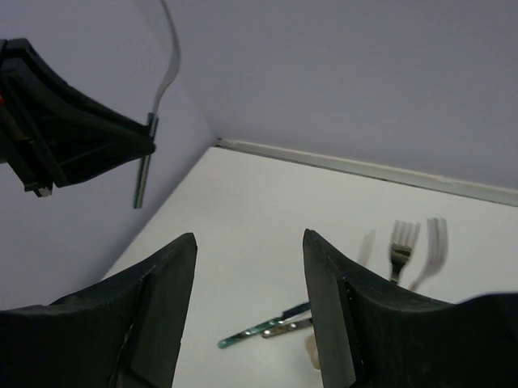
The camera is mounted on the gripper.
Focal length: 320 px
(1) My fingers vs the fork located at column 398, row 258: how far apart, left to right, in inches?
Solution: 6.2 to the right
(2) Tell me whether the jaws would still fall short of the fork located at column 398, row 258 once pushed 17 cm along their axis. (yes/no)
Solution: No.
